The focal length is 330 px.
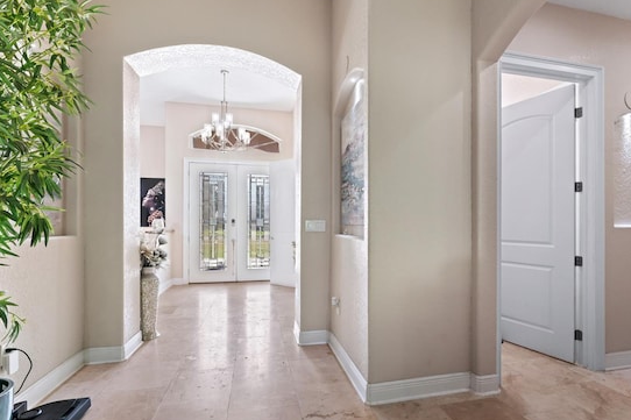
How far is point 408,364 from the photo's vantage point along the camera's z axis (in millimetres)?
2210

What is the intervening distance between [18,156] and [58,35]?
566 millimetres

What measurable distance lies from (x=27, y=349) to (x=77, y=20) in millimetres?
2051

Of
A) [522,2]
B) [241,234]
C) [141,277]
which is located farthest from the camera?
[241,234]

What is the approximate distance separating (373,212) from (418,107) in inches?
31.7

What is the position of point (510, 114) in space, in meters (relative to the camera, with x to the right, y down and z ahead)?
(1.99, -0.97, 3.29)

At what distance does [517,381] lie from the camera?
2.42 meters

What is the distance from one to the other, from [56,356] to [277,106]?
17.1 feet

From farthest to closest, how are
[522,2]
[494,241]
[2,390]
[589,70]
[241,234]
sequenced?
[241,234] > [589,70] > [494,241] > [522,2] > [2,390]

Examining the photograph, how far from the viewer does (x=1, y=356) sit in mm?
2053

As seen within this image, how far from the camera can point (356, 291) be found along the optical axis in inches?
97.0

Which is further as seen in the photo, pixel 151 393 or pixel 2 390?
pixel 151 393

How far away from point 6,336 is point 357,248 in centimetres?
221

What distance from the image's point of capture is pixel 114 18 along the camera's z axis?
121 inches

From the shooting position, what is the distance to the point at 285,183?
637 cm

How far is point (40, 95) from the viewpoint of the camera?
1.44m

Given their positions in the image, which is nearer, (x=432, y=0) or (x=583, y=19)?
(x=432, y=0)

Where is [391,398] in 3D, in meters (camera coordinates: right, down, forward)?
(0.51, 1.26, 2.16)

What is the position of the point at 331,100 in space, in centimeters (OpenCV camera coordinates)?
(17, -110, 339)

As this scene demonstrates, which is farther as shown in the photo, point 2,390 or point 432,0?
point 432,0

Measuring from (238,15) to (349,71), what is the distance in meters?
1.38

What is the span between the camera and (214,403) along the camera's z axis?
2.21 metres

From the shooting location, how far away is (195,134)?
21.4ft
